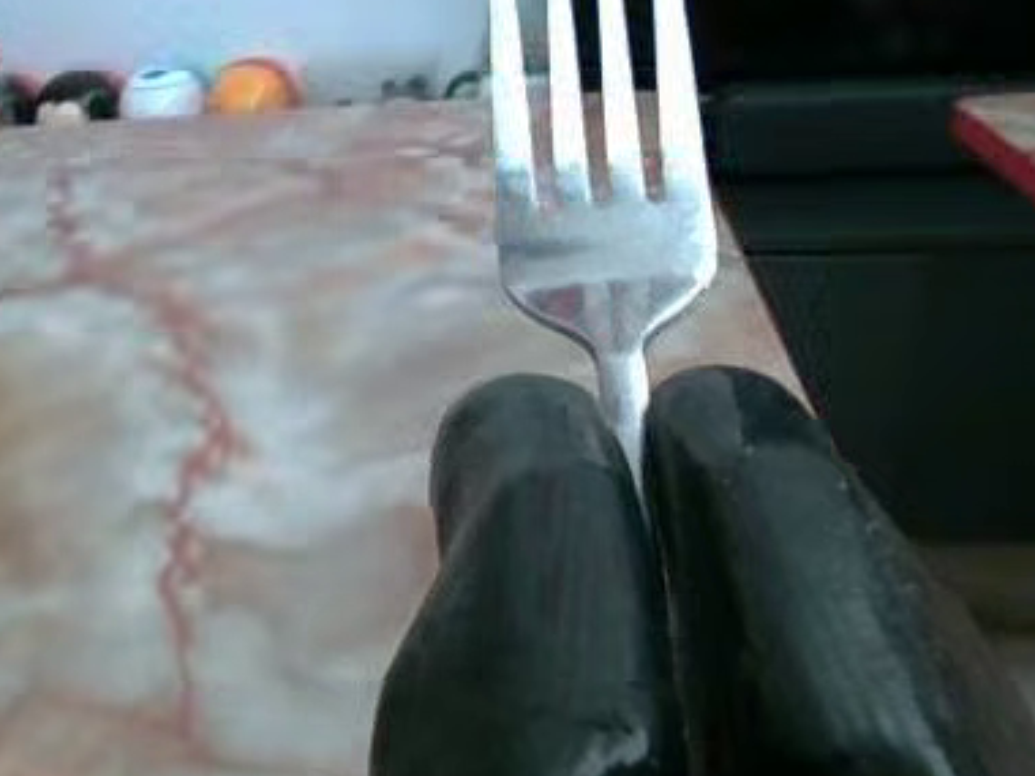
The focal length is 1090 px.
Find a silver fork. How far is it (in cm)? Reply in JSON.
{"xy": [606, 265], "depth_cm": 11.7}
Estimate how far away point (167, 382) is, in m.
0.403
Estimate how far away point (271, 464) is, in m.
0.347
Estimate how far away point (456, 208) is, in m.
0.564
